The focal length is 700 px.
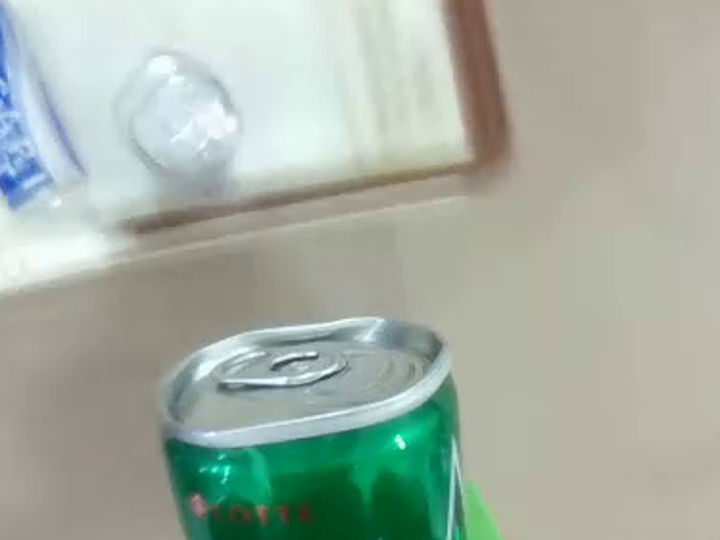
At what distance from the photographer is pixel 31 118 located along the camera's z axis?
1.236 feet

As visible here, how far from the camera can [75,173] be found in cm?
39.9

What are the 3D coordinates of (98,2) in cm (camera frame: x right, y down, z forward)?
(-16.4, -17.6, 40.6)

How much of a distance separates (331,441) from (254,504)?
16 millimetres

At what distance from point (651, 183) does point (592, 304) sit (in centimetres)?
12.2

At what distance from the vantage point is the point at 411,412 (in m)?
0.104

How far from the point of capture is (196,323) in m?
0.428

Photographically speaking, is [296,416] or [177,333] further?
[177,333]

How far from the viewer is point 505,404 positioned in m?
0.513

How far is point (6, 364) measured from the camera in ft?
1.269

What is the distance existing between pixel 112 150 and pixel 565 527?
17.84 inches

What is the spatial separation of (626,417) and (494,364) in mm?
147

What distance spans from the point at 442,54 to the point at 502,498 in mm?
336

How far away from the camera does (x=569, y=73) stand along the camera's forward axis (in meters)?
0.529

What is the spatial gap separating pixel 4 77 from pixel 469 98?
31.4 cm

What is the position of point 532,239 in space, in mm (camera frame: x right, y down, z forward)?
(131, -25, 518)

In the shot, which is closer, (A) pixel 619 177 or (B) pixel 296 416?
(B) pixel 296 416

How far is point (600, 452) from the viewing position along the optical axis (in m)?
0.546

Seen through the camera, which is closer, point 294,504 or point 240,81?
point 294,504

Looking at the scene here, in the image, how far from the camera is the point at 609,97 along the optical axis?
0.543 metres

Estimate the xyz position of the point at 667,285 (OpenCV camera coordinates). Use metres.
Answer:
(0.268, 0.009, 0.567)
